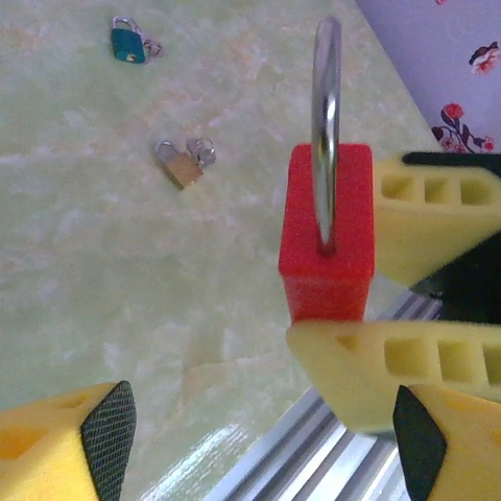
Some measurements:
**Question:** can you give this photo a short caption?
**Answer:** robot grippers and colorful padlocks

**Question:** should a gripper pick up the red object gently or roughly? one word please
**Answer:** gently

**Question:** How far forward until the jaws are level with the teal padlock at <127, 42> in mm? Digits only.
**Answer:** 314

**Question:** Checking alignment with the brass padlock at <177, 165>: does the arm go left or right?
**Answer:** left

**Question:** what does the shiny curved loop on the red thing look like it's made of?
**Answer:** it looks like it's made of polished metal.

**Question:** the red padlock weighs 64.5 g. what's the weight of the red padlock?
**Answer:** 64.5 g

